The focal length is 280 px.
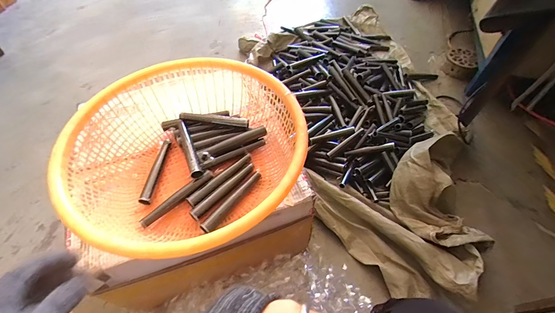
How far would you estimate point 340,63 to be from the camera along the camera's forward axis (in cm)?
109.6

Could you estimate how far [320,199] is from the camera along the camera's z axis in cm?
79.7

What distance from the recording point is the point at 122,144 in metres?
0.577

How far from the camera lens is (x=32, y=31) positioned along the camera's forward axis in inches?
54.36

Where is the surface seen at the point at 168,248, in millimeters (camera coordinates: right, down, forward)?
(-137, 116, 355)

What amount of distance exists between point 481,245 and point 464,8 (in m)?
1.143

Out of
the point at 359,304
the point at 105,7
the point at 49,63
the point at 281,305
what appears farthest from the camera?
the point at 105,7

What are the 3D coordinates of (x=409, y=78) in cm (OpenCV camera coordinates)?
(53.4, -31.7, 114.1)

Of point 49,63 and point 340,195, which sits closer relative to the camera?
point 340,195

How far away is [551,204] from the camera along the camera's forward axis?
832 millimetres

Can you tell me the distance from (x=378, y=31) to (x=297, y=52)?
17.30 inches

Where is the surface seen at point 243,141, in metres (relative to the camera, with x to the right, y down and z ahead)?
(-0.069, -0.030, 0.575)

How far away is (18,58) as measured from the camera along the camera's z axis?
1.270 m

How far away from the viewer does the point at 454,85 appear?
1.119 meters

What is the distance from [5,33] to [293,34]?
138.5 centimetres

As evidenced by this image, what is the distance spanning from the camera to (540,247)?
0.756 m

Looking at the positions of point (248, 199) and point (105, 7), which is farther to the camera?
point (105, 7)

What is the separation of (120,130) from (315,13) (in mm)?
1126

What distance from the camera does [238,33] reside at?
4.500 ft

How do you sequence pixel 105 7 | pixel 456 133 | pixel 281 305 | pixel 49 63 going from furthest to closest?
pixel 105 7, pixel 49 63, pixel 456 133, pixel 281 305

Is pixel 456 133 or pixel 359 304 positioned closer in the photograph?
pixel 359 304

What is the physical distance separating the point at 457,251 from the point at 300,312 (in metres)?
0.605

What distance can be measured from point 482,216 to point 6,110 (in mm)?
1707
